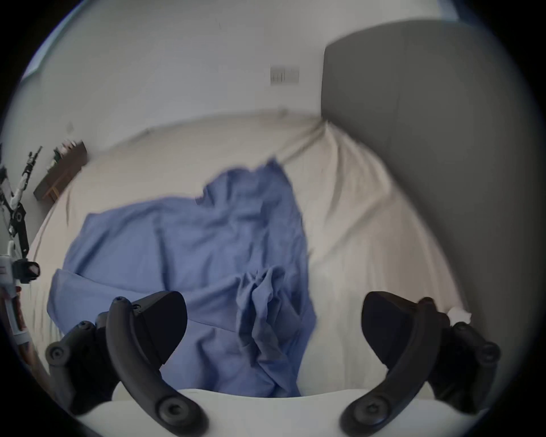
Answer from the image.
[request] the depth at the surface at (134, 174)?
[reply] About 41.1 cm from the camera.
[request] the depth at the surface at (192, 195)?
[reply] About 32.6 cm from the camera.
[request] the depth at the surface at (292, 123)?
[reply] About 71.4 cm from the camera.
[request] the depth at the surface at (206, 238)?
[reply] About 25.1 cm from the camera.
[request] the depth at the surface at (239, 258)?
[reply] About 22.7 cm from the camera.
